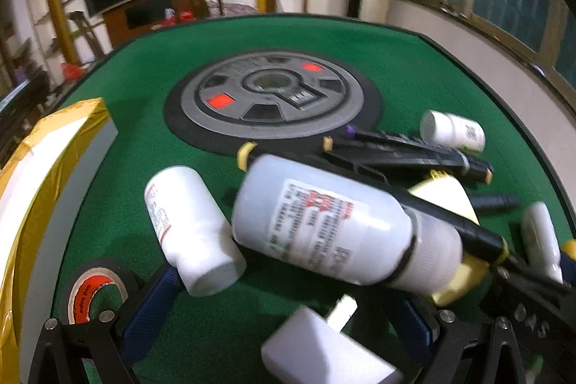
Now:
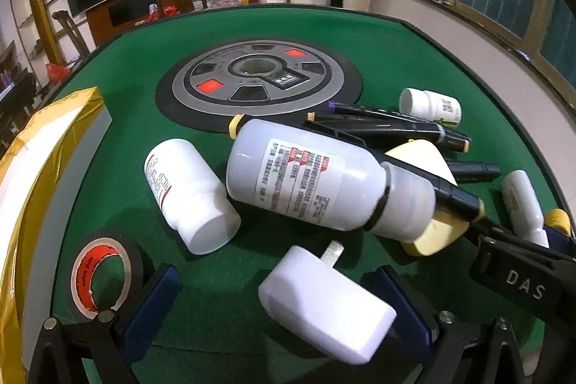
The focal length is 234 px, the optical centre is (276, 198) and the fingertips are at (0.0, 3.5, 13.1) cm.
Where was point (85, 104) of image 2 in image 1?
[88, 116]
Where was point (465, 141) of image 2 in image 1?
[487, 171]
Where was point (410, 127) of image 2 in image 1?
[434, 158]
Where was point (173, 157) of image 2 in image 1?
[175, 190]
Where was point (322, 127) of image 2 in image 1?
[341, 160]
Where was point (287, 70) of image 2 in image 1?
[304, 86]
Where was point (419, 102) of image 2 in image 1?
[443, 127]
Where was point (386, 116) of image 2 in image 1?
[408, 145]
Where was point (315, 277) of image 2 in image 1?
[321, 342]
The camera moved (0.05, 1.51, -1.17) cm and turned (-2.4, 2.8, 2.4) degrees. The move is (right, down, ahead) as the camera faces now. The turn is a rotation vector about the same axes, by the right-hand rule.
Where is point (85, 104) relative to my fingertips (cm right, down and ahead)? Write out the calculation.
Same point in image 1: (88, 116)
Lens distortion: too large to triangulate
Depth ≈ 13.9 cm
Right of the camera ≈ -16.5 cm
Down from the camera ≈ -8.1 cm
Offset = (right, down, depth) − fingertips = (-16.5, -8.1, 13.9) − (0.0, 3.5, 13.1) = (-16.5, -11.6, 0.8) cm
Between the fingers? no
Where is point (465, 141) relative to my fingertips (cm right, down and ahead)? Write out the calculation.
Same point in image 1: (487, 171)
Lens distortion: too large to triangulate
Depth ≈ 14.8 cm
Right of the camera ≈ 16.3 cm
Down from the camera ≈ -4.9 cm
Offset = (right, down, depth) − fingertips = (16.3, -4.9, 14.8) − (0.0, 3.5, 13.1) = (16.3, -8.4, 1.7) cm
Between the fingers? no
